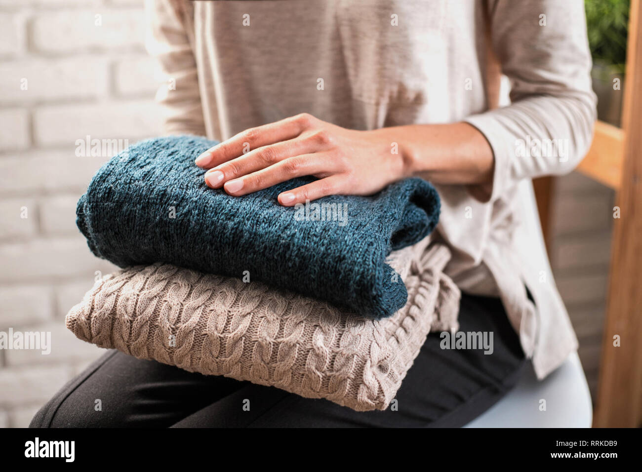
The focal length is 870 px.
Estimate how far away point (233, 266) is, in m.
0.669
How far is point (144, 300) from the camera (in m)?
0.677
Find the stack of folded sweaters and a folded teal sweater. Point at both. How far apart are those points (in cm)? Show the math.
Stack of folded sweaters: at (262, 277), depth: about 67.0 cm
Folded teal sweater: at (254, 226), depth: about 65.4 cm
Offset across the image: about 4.0 cm
Depth offset = 67.0 - 65.4 = 1.6 cm
Straight-line distance = sqrt(offset across the image^2 + depth offset^2) = sqrt(4.0^2 + 1.6^2) = 4.3 cm
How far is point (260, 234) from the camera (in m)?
0.650
